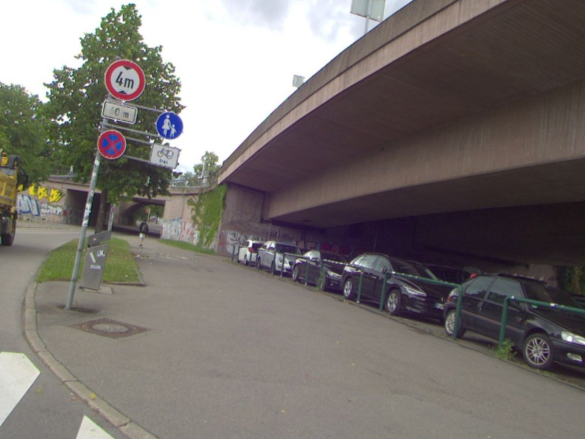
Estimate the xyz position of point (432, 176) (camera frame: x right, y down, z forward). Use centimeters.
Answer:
(503, -151, 1935)

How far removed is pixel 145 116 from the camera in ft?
61.3

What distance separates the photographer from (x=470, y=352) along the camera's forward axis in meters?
9.07

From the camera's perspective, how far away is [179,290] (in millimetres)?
11558

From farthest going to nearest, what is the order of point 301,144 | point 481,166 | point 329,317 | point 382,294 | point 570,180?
point 301,144 → point 481,166 → point 570,180 → point 382,294 → point 329,317

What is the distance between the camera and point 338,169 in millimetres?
27772

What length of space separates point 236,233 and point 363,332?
3209 centimetres

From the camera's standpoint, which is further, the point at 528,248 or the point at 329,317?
the point at 528,248

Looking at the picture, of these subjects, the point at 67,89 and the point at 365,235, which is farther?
the point at 365,235

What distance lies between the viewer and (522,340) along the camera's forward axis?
359 inches

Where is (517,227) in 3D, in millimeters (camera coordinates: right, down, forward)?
(12805, 440, 31062)

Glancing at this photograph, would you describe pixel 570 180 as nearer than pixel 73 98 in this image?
Yes

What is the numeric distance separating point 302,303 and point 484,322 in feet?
13.6

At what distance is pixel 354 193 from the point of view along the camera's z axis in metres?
25.2

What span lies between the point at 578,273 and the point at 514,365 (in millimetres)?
44853

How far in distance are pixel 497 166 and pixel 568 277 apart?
36.7m

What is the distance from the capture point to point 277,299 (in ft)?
41.2

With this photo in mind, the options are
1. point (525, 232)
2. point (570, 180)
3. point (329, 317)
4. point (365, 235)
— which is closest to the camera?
point (329, 317)

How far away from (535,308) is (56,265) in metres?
10.6

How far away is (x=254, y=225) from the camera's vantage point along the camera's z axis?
41.3 meters

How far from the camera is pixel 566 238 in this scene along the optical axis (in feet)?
92.0

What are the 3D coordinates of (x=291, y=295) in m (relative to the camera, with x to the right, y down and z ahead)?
(-0.04, 1.96, 14.03)

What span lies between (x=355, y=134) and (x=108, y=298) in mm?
15351
